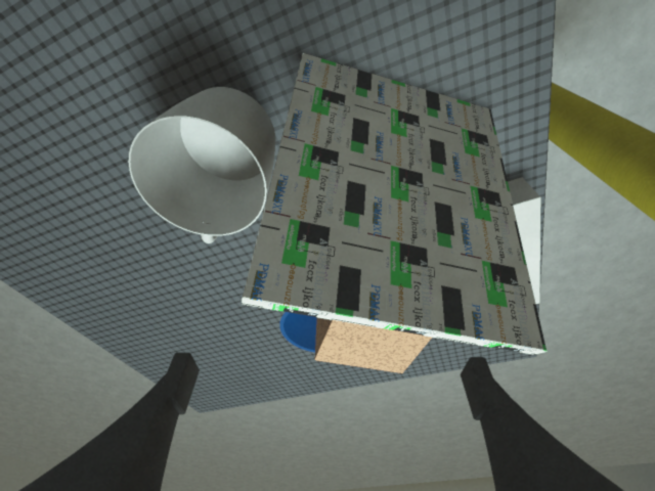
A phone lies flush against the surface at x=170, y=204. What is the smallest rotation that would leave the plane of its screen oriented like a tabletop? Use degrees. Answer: 88°
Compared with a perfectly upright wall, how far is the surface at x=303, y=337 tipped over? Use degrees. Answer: 29°
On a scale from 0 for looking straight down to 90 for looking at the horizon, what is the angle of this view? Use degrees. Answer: 40°
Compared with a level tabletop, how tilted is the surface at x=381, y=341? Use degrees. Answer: 0°
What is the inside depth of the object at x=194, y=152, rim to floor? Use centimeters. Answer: 8.2 cm
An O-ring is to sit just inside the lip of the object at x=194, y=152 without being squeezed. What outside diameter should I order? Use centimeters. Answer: 9.4 cm
